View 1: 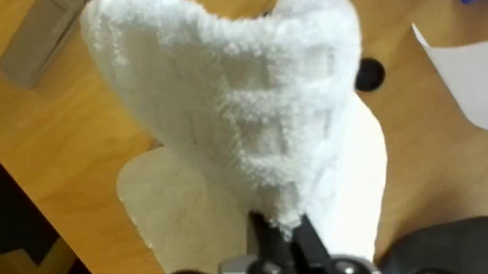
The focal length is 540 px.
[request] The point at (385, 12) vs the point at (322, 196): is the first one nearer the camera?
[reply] No.
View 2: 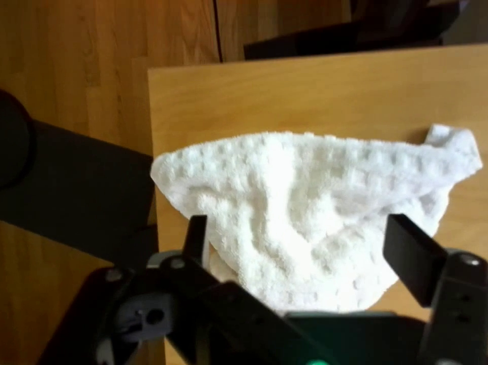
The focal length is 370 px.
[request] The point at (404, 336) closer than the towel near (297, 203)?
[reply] Yes.
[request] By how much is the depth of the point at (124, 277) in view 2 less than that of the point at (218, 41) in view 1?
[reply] 3.4 cm.
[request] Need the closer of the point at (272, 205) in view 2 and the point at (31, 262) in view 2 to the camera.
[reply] The point at (272, 205) in view 2.
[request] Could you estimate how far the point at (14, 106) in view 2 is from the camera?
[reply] 122.4 cm.
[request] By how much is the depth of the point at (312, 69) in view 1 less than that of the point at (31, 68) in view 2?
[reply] 109.6 cm.
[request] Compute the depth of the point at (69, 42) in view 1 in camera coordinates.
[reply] 52.1 cm.
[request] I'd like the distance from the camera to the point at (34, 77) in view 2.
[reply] 124.5 cm.
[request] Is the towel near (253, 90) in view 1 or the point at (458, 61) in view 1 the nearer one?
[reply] The towel near (253, 90) in view 1.
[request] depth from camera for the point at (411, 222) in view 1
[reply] 58.5 cm.
